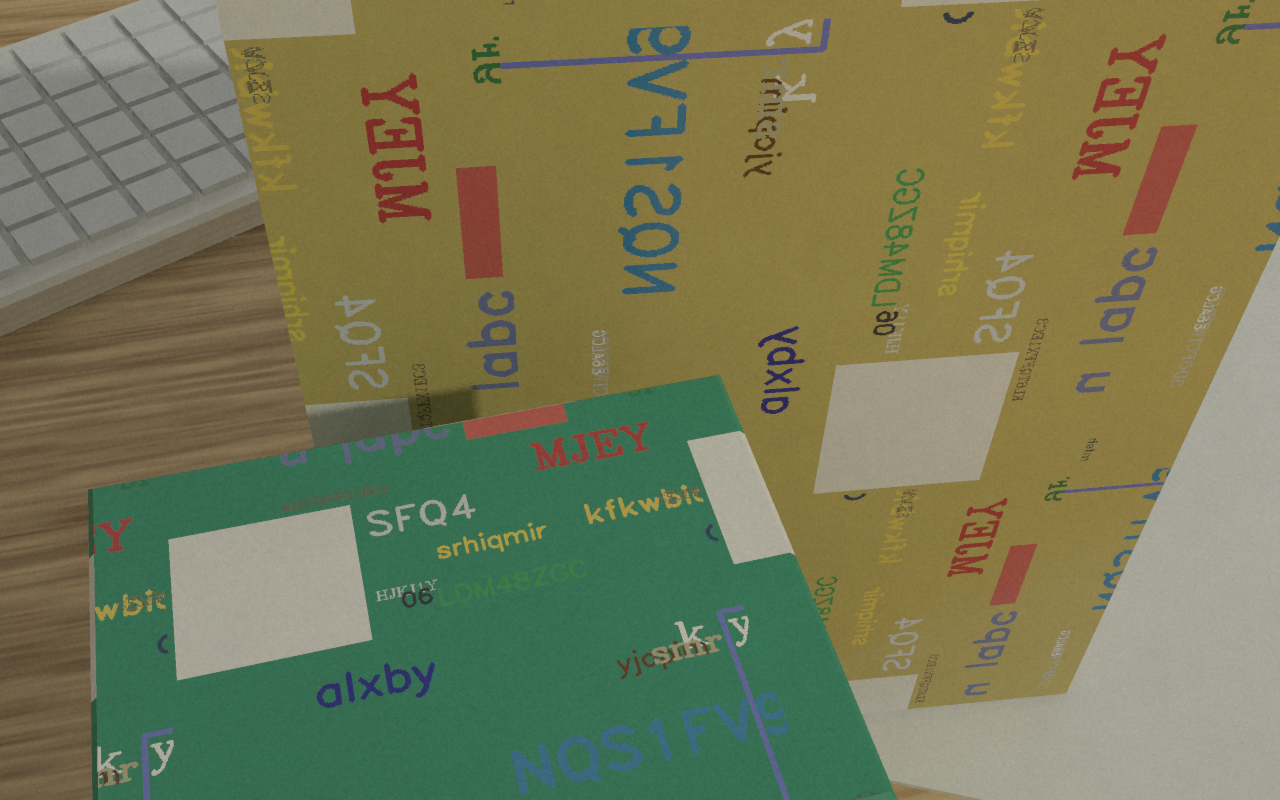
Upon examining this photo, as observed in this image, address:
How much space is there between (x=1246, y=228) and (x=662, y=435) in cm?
11.9

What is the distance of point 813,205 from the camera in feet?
0.75

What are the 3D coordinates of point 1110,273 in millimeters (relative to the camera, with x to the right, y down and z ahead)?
(82, -22, 250)

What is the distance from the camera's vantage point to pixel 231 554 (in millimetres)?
177

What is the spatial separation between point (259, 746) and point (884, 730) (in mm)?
223

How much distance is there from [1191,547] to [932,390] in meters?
0.17

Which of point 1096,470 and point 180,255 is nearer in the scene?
point 1096,470

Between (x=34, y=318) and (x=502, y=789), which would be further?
(x=34, y=318)

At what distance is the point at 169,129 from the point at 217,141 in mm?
18

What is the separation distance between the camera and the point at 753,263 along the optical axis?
0.24 metres

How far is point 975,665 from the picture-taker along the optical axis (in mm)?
345

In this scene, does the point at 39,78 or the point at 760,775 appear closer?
the point at 760,775

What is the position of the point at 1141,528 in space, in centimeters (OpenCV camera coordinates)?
(10.9, 2.8, 31.0)

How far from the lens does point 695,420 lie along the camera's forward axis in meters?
0.19

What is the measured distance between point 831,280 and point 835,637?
114 mm

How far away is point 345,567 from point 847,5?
0.342 ft

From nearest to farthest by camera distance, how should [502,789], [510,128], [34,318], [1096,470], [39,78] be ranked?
[502,789]
[510,128]
[1096,470]
[34,318]
[39,78]

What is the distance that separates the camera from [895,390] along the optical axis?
0.27m

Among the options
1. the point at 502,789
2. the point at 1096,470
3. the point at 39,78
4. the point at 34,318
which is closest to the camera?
the point at 502,789

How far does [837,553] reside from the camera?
0.993 ft

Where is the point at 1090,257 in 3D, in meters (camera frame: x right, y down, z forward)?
(0.077, -0.025, 0.246)

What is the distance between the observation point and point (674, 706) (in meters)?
0.17

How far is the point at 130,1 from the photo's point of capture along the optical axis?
564mm
